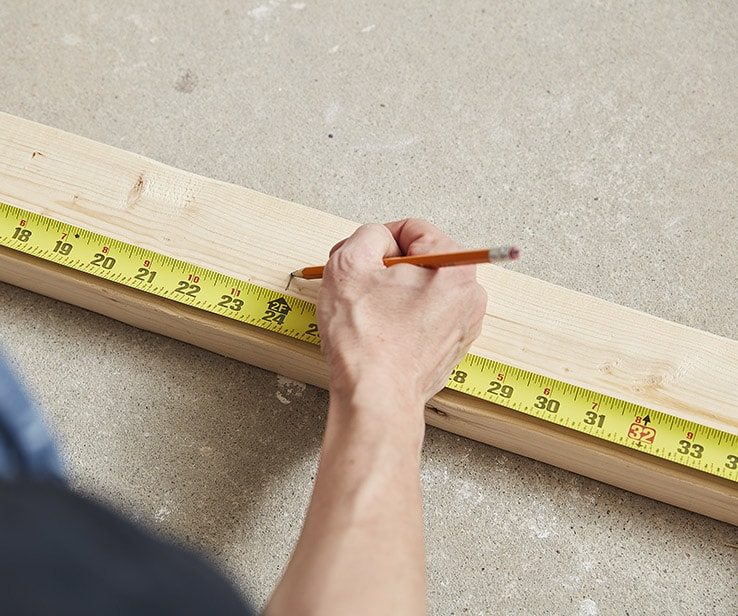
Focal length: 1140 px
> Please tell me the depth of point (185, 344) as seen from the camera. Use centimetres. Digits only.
74.7
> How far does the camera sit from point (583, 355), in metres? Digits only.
0.682
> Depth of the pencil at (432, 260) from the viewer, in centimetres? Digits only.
62.0
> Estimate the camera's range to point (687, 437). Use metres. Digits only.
0.661
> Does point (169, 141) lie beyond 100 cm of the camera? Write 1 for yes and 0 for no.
0
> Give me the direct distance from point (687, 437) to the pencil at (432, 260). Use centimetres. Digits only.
18.5
